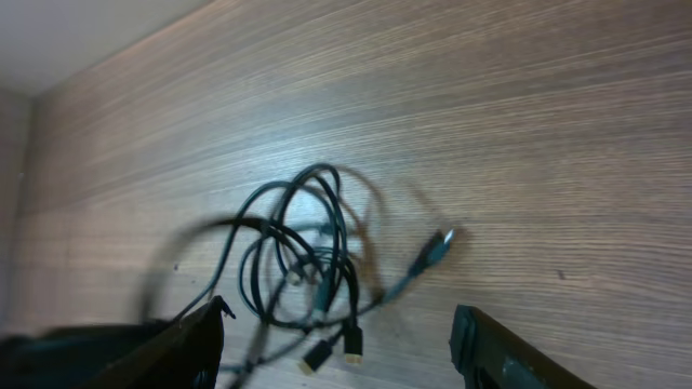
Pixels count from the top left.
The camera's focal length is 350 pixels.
1. Operator check: the small plug at (318, 354) left or right of TCP? Reply in plain English.
With the gripper as reference, the small plug at (318, 354) sits to the left.
2. By how much should the gripper move forward to bring its tips level with the small plug at (318, 354)? Reply in plain English.
Counting only the direction the gripper points, the small plug at (318, 354) is ahead of the jaw tips by 14.1 cm.
